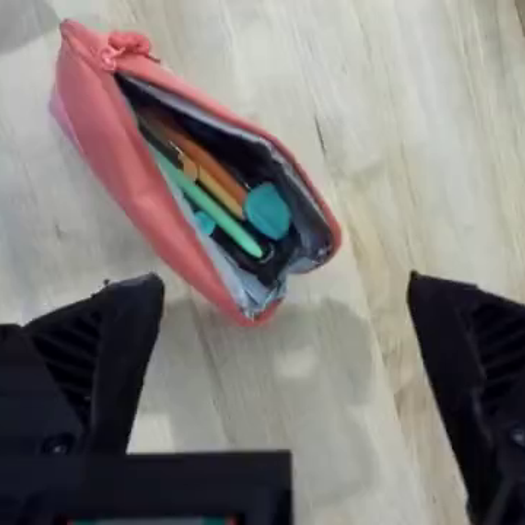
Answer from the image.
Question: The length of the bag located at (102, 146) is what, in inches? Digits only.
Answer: 8.2

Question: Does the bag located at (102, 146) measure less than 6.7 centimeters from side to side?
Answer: no

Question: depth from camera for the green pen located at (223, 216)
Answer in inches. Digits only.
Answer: 14.7

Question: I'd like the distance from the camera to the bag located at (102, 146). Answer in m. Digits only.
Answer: 0.330

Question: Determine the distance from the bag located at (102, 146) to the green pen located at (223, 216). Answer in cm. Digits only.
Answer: 9.2

